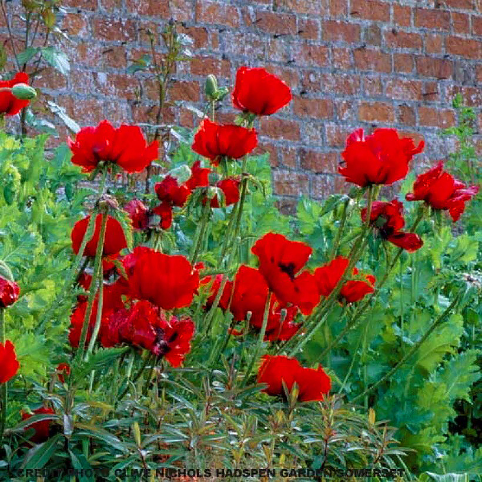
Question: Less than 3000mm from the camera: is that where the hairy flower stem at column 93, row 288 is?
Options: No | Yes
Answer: Yes

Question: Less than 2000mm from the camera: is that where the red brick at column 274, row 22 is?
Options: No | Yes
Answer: No

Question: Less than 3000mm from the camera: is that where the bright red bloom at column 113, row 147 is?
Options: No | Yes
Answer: Yes

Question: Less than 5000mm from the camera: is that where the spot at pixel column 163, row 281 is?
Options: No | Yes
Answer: Yes

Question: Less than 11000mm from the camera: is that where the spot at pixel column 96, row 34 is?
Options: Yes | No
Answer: Yes

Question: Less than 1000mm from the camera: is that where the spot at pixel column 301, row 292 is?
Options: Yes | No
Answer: No

